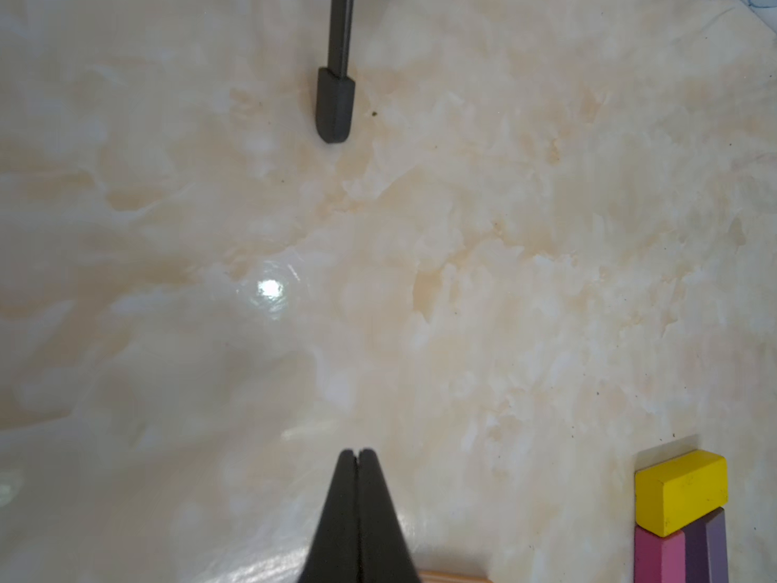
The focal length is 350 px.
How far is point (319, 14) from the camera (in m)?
0.13
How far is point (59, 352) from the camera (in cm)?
9.3
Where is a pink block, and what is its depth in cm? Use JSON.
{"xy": [660, 561], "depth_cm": 20.4}
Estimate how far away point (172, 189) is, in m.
0.11
